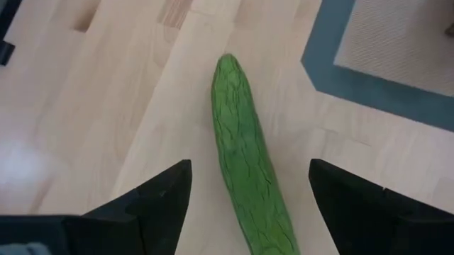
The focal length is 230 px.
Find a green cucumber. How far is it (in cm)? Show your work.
Pixel: (247, 166)
Edges: (220, 167), (267, 152)
Size in pixels = √((267 − 220)² + (167 − 152)²) = 49 px
Physical size ≈ 3.3 cm
Distance from the camera = focal length × physical size / size in pixels = 230 × 3.3 / 49 = 15.5 cm
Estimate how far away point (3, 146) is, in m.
0.225
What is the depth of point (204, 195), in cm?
18.7
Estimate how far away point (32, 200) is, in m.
0.211
